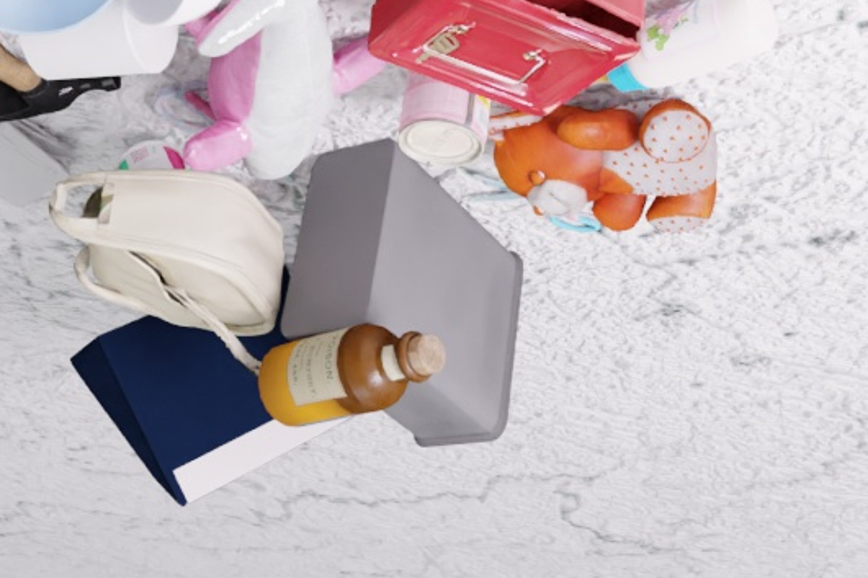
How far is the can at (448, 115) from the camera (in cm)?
114.7
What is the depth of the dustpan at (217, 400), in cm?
145.9
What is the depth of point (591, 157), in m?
1.119
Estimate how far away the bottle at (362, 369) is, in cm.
116.4
